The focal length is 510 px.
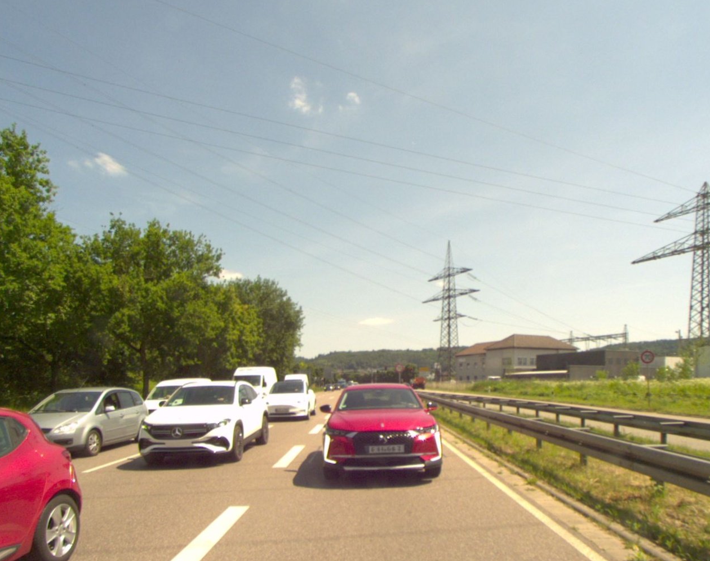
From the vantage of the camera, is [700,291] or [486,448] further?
[700,291]

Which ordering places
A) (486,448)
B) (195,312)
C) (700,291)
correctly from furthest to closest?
(700,291)
(195,312)
(486,448)

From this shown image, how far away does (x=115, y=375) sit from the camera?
4417cm

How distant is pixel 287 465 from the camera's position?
972cm

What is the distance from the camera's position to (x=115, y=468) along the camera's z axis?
10018 millimetres

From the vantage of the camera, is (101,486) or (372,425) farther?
(101,486)

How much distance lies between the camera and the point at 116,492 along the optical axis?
7.74 m

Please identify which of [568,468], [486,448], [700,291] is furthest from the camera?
[700,291]

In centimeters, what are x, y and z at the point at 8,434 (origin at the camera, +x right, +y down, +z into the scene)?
(-293, 130, 417)

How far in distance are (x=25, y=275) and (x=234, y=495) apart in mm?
23944

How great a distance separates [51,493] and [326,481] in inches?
160

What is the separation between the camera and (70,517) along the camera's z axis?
428 centimetres

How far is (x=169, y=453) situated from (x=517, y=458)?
6457 mm

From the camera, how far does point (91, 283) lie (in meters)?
28.9

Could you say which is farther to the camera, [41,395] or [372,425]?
[41,395]

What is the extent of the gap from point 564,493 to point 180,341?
2594 cm

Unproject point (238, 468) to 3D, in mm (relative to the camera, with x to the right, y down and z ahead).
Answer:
(-2297, 3654, 9482)

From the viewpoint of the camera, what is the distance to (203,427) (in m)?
9.06

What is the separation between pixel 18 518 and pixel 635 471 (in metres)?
5.78

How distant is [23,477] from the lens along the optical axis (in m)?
3.90

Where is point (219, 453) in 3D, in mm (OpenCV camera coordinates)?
(-2507, 3166, 9023)

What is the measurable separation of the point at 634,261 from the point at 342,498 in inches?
2816

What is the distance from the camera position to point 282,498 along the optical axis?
22.7ft
